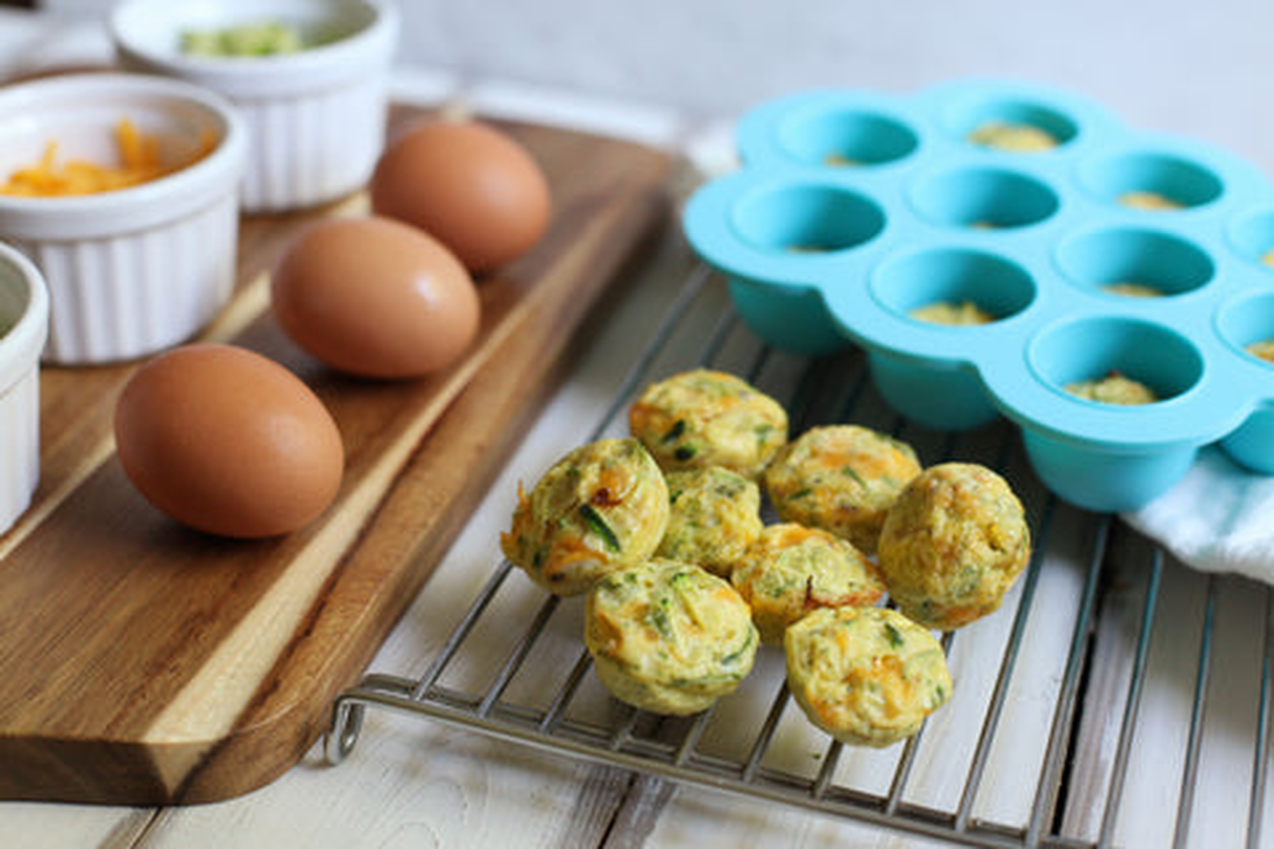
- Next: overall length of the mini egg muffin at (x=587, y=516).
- 41 millimeters
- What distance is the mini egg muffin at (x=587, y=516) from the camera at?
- 545 millimeters
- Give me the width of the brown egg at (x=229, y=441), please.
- 44 millimeters
